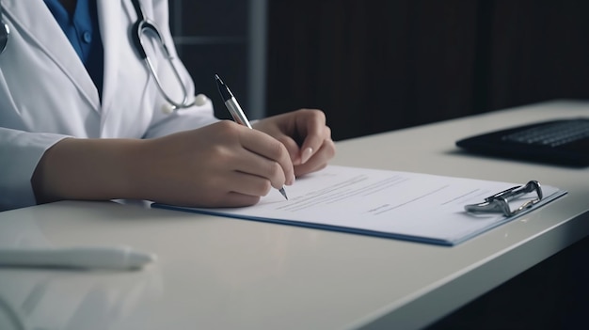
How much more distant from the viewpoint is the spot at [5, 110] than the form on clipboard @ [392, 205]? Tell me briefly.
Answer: Depth difference is 6.8 inches.
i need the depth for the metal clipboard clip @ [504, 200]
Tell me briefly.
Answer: It's roughly 33.8 inches from the lens.
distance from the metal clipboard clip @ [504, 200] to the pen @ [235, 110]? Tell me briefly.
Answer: About 9.1 inches, straight-line.
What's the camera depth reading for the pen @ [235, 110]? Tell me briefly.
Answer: The camera is 37.3 inches from the pen @ [235, 110].
